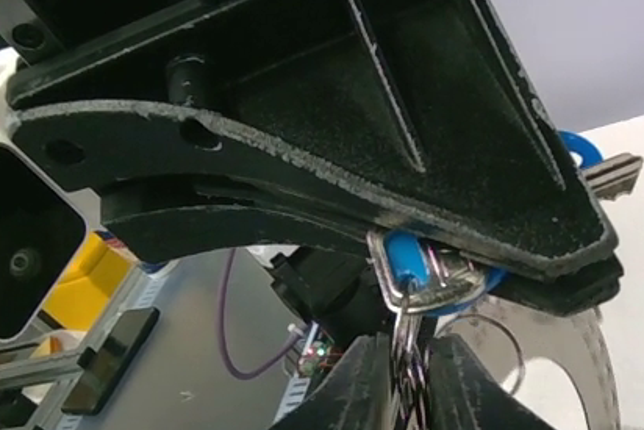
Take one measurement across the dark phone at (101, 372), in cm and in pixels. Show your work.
True size: about 16.3 cm
Edges: (76, 413), (141, 309)
Size in pixels = sqrt((141 - 76)^2 + (413 - 309)^2) = 123 px
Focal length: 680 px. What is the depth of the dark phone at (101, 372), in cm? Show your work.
Distance from the camera = focal length * true size / size in pixels = 680 * 16.3 / 123 = 90.1 cm
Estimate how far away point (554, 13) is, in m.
0.729
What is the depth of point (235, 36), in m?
0.145
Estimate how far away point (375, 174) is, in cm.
13.1
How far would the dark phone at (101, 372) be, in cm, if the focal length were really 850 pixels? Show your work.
Distance from the camera = focal length * true size / size in pixels = 850 * 16.3 / 123 = 112.6 cm
